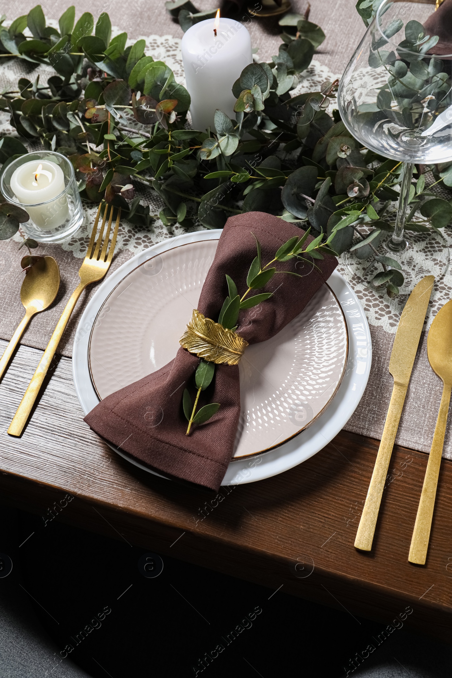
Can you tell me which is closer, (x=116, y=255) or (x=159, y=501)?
(x=159, y=501)

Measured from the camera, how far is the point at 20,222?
2.02ft

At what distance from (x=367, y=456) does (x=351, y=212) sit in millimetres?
260

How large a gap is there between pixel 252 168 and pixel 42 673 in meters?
0.61

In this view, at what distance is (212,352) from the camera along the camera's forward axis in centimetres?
49

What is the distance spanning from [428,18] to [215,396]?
0.43 metres

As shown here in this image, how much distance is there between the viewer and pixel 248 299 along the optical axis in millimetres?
499

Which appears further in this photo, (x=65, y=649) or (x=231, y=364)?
(x=65, y=649)

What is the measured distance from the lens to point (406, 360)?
21.4 inches

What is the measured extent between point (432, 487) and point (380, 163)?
43 centimetres

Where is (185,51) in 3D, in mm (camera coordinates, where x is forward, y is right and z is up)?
(651, -52, 366)

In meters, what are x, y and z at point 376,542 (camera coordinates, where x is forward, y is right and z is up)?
(0.47, 0.14, -0.19)

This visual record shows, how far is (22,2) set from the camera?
2.93 ft

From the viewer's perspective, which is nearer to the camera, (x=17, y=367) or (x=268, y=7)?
(x=17, y=367)

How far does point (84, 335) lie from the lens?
537 millimetres

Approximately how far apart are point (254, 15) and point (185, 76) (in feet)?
0.87

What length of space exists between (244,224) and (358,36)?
0.49 metres

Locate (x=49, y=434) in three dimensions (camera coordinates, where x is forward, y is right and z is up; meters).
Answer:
(0.52, -0.18, -0.10)

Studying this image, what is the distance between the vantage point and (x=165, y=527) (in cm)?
48

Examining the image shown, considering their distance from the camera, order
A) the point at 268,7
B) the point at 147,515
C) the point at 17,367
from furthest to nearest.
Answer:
the point at 268,7 → the point at 17,367 → the point at 147,515

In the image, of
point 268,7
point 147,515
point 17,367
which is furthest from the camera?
point 268,7

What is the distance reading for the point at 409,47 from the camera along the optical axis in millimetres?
470

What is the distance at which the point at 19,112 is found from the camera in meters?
0.75
